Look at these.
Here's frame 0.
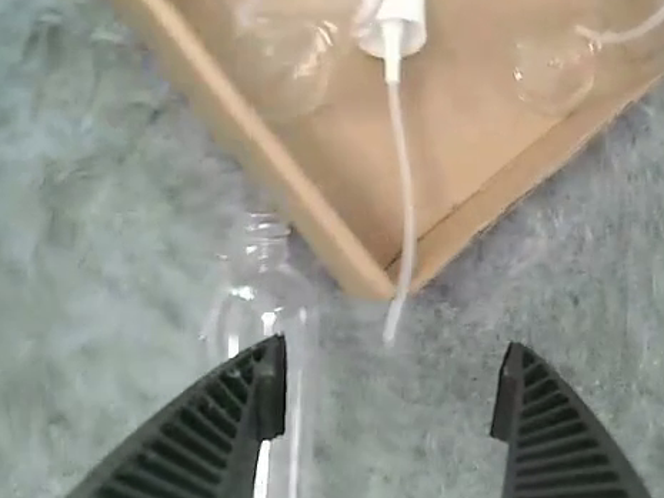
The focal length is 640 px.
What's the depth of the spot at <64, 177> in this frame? 8.8 inches.
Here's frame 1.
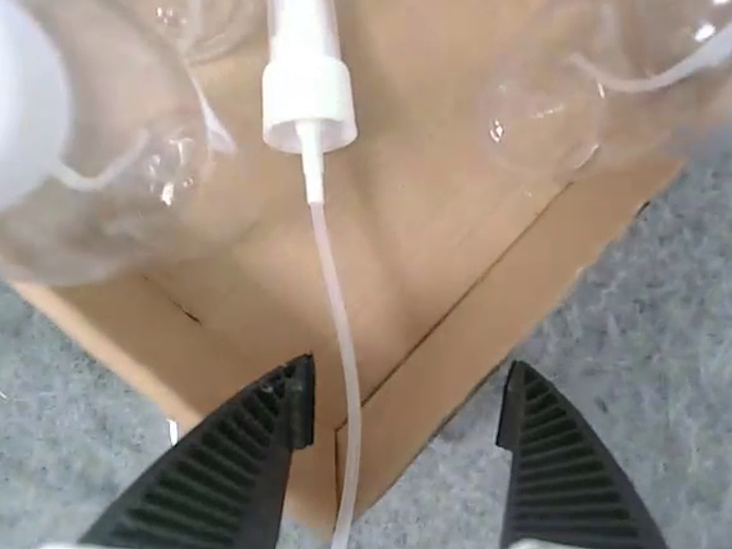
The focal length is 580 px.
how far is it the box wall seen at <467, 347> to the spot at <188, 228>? 3.4 inches.
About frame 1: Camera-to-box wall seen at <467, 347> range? 5.9 inches.
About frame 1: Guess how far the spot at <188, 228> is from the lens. 6.7 inches.
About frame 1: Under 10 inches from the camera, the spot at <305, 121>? Yes.
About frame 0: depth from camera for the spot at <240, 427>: 4.2 inches.
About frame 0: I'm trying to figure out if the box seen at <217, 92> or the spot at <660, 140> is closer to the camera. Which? The box seen at <217, 92>.
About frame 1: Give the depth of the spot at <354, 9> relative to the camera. 6.7 inches.
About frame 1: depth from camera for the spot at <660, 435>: 7.3 inches.
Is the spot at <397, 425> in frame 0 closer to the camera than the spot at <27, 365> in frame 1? No.
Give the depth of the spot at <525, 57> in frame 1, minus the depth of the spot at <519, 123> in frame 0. -3.0 inches.
